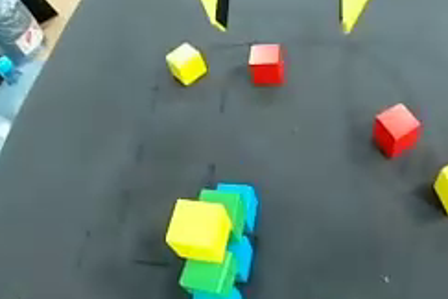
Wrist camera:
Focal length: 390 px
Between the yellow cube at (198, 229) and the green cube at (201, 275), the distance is 1.4 in.
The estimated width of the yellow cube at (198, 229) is 1.6 in.
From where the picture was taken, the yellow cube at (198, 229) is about 9.4 in away.
